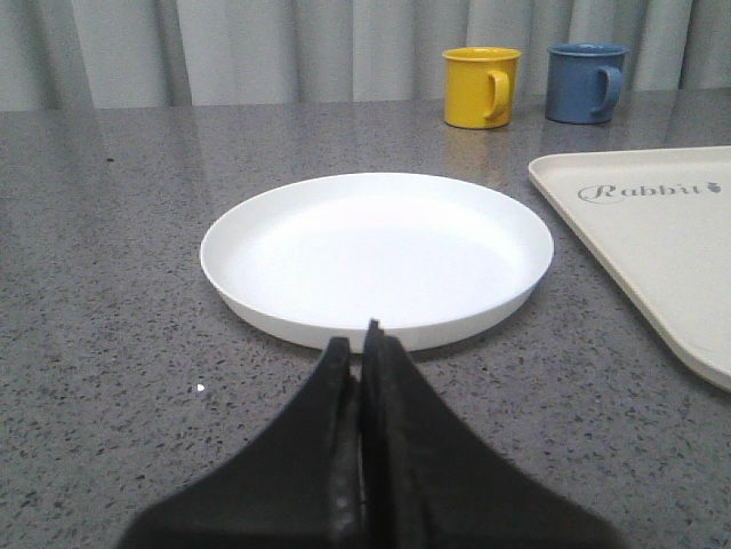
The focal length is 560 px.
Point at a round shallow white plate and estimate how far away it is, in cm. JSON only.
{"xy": [430, 256], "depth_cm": 31.4}
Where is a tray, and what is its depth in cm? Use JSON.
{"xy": [648, 211], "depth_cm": 35.5}
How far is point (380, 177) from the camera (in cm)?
38.5
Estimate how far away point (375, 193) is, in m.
0.383
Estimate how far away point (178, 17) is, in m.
0.646
